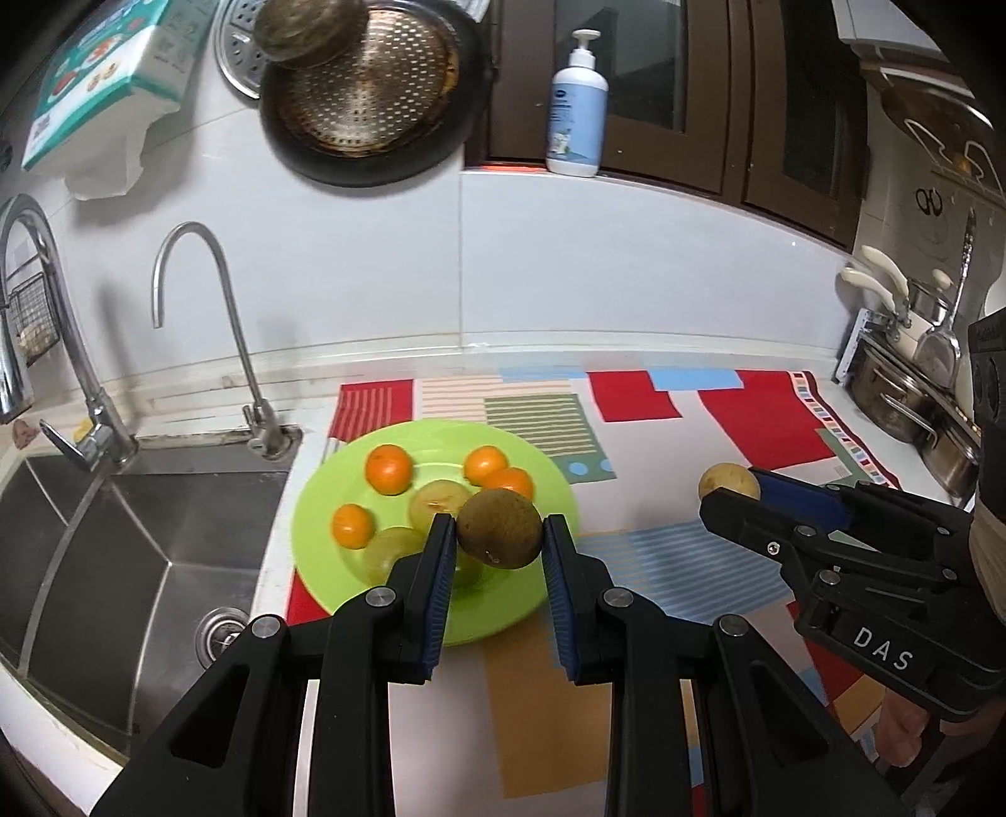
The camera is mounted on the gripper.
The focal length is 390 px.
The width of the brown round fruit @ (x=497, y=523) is 26 mm.
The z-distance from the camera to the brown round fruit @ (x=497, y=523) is 111 mm.
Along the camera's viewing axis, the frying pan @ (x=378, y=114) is 245 mm out.
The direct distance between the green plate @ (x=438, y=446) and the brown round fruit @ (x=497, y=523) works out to 250 mm.
